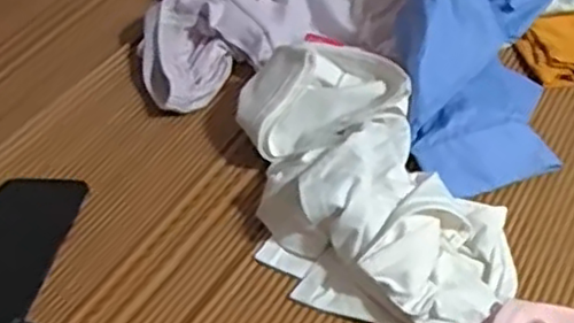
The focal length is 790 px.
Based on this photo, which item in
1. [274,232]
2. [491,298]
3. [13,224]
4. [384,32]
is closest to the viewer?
[491,298]

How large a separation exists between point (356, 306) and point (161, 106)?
304mm

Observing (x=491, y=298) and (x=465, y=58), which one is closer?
(x=491, y=298)

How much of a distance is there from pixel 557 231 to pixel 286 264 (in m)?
0.21

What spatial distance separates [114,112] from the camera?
801mm

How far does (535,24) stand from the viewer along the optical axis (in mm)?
788

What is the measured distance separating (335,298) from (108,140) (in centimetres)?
30.9

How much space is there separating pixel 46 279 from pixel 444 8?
413mm

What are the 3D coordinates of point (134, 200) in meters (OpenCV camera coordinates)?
(-0.131, 0.034, 0.689)

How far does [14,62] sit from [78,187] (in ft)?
0.82

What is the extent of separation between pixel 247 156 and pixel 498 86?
23.9cm

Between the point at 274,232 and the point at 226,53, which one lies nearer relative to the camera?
the point at 274,232

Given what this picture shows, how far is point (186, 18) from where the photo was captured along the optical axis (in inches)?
32.74

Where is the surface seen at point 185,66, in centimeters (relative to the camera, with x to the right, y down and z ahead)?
(-10.3, -9.7, 81.4)

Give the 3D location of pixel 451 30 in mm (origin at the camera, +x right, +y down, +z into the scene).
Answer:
(150, -119, 709)

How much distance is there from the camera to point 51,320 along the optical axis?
23.52 inches

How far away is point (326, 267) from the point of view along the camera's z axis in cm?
59.8

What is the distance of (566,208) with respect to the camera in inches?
24.56

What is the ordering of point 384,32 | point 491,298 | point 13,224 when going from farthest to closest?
point 384,32, point 13,224, point 491,298

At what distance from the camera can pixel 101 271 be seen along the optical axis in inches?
24.76

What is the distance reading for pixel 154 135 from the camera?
2.506 ft

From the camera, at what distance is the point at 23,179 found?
724 millimetres
